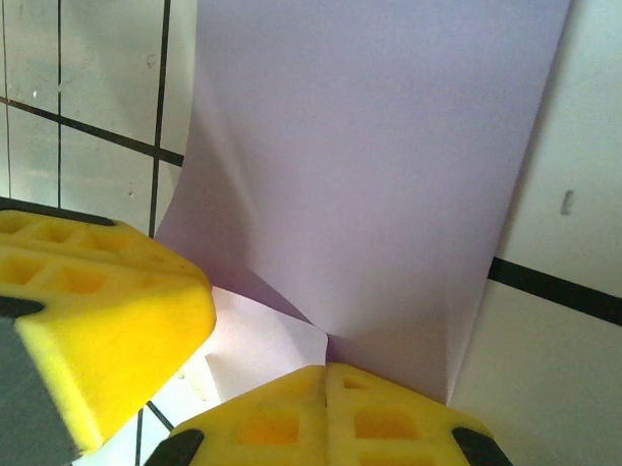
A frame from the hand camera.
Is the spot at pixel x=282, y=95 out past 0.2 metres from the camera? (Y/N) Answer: N
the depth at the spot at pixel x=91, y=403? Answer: ~0.080 metres
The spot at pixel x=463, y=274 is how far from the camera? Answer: ~0.072 metres
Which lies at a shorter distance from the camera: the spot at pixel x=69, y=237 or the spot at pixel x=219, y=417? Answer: The spot at pixel x=219, y=417
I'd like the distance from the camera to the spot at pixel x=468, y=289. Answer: ~0.071 metres
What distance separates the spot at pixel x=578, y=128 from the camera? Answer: ~0.059 metres
